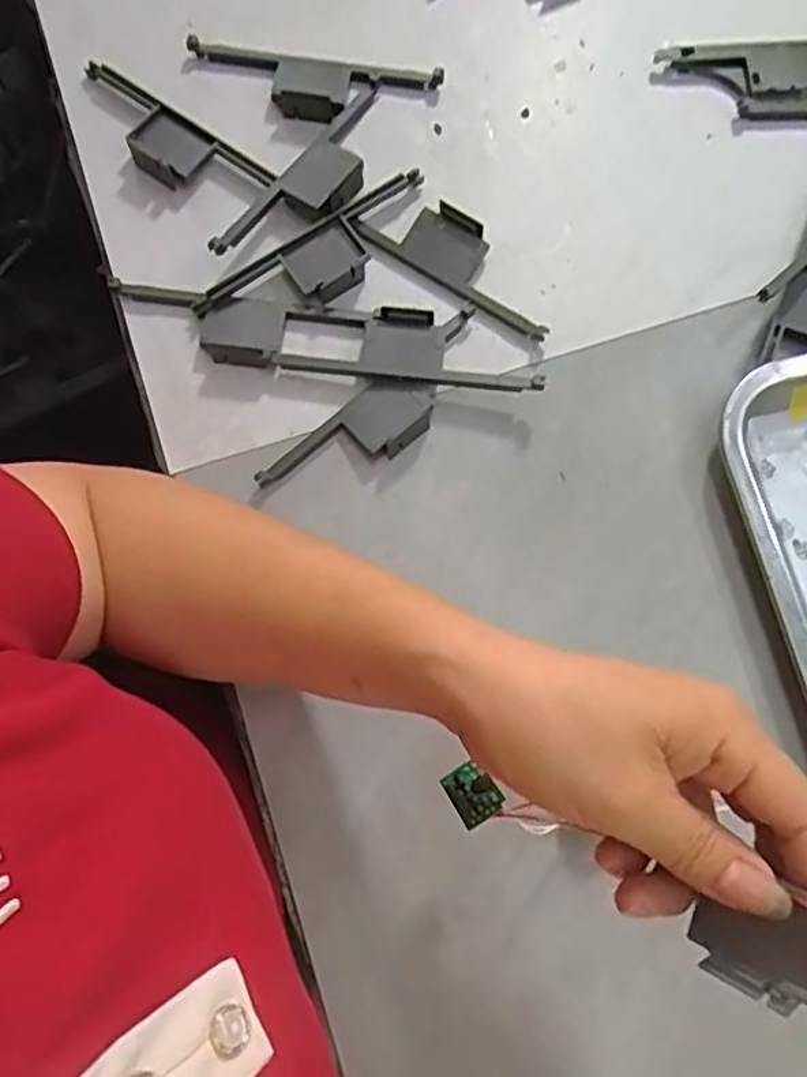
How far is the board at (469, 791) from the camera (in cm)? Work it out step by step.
Endpoints: (457, 766), (489, 820)
Physical size: about 2.4 cm
Apparent size = sqrt((489 - 457)^2 + (820 - 766)^2) = 63 px
Focal length: about 790 px
Distance = focal length * physical size / apparent size = 790 * 2.4 / 63 = 30.1 cm
